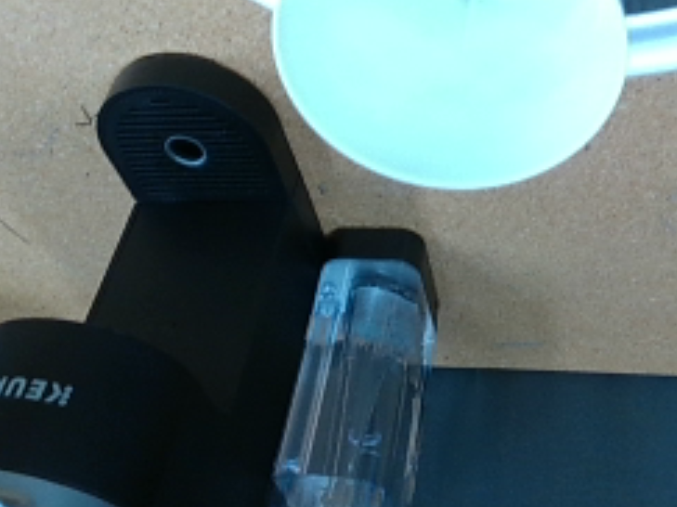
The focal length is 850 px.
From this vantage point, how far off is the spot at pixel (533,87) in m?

Close to 0.21 metres.

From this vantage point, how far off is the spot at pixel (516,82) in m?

Close to 0.21 metres.

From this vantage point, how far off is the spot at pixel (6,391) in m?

Close to 0.41 metres.

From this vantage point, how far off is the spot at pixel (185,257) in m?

Close to 0.58 metres.

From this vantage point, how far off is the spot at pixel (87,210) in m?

Close to 0.70 metres.

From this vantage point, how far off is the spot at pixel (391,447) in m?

Close to 0.57 metres.

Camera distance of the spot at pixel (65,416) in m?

0.40 metres.

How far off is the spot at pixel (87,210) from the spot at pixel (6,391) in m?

That's roughly 0.31 metres.

